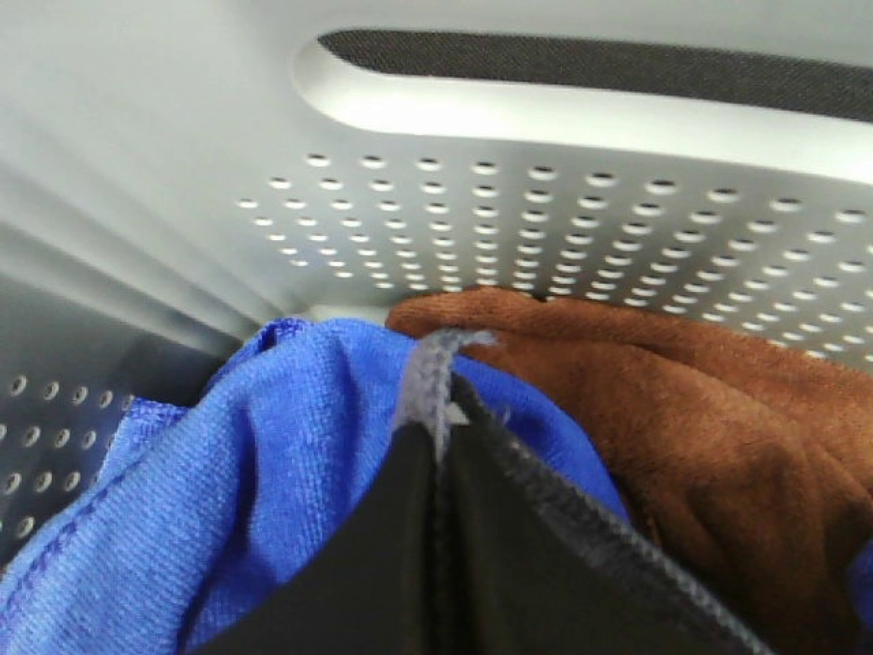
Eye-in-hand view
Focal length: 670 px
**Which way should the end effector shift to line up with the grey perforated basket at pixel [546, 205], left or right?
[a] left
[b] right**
b

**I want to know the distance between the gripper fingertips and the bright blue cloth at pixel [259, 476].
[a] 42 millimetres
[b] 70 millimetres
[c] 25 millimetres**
a

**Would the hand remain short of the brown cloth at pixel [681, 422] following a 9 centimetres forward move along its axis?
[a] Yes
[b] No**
b

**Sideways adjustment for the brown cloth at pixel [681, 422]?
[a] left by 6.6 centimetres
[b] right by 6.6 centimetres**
b

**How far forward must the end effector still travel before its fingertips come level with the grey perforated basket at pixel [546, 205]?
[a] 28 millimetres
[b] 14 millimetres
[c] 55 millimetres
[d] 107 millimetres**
a

